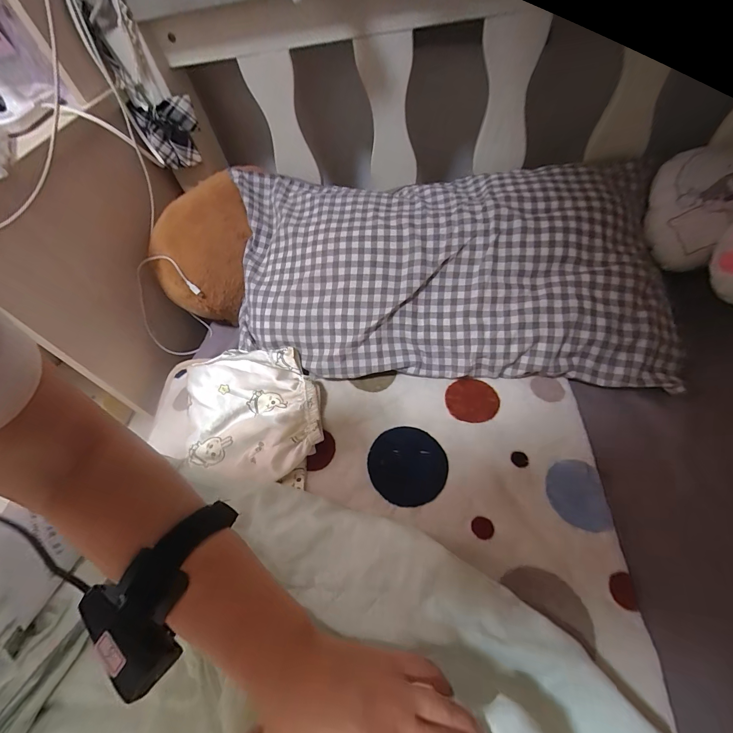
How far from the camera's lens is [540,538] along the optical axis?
41.9 cm

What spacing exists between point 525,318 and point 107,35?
763 millimetres

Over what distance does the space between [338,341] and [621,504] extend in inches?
17.15

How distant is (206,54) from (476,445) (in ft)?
2.513

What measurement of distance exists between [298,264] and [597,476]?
532mm

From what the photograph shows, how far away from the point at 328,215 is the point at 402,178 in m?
0.277

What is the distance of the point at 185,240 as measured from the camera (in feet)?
1.931

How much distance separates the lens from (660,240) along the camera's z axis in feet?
1.809

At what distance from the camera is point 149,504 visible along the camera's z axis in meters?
0.221

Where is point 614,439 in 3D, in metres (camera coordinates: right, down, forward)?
(0.336, 0.099, 0.476)

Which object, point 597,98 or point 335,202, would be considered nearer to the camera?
point 335,202

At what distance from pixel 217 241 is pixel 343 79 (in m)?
0.361

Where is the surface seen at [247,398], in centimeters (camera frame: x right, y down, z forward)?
(-19.3, 5.2, 57.0)

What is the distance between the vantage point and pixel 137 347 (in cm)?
64.7

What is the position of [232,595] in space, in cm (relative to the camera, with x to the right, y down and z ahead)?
(-8.3, 14.2, 21.8)

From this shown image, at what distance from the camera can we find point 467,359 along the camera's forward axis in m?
0.538

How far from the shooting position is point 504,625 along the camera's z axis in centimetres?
33.0

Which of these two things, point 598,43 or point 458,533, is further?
point 598,43

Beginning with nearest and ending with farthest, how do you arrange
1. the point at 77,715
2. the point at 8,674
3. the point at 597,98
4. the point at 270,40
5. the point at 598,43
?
the point at 8,674 → the point at 77,715 → the point at 270,40 → the point at 598,43 → the point at 597,98

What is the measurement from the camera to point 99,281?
23.03 inches

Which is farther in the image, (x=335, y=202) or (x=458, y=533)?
(x=335, y=202)

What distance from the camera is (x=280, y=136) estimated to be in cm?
68.1

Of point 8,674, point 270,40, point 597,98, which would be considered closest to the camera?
point 8,674
